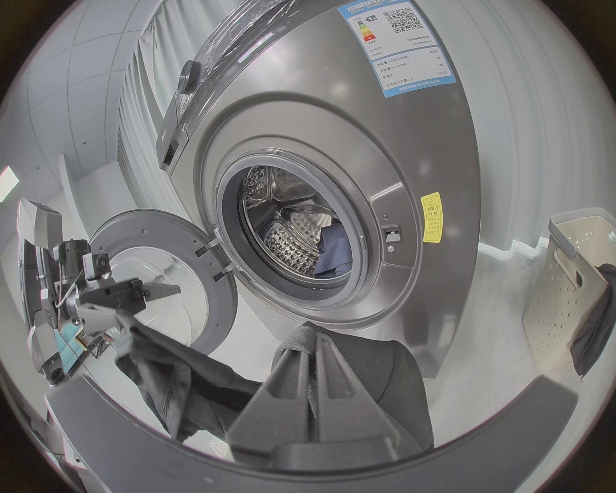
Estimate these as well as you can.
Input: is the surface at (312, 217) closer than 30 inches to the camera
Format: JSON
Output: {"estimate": true}
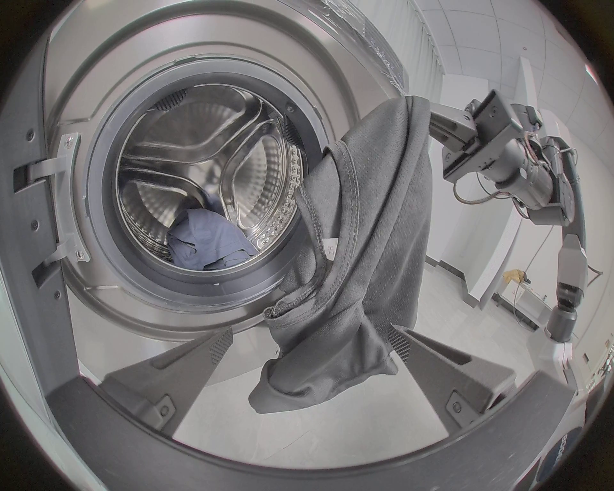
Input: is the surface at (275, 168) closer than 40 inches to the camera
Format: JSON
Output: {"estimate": true}
